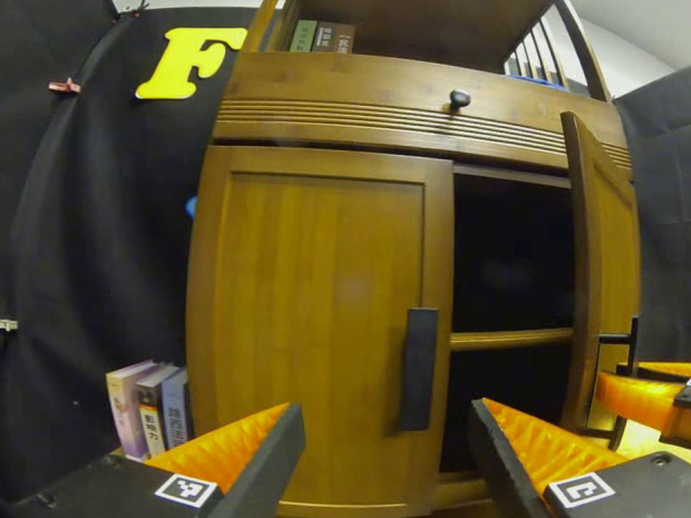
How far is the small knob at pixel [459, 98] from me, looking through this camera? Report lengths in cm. Around 37.2 cm.
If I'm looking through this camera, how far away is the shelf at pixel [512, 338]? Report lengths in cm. Approximately 37.5 cm.
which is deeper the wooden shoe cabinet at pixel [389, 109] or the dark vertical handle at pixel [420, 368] The wooden shoe cabinet is further away.
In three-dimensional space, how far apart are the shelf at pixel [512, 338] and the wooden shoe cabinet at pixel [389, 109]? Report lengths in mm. Somewhere around 343 mm.
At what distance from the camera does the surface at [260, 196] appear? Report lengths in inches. Maybe 14.9 in.
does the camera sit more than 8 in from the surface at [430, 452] Yes
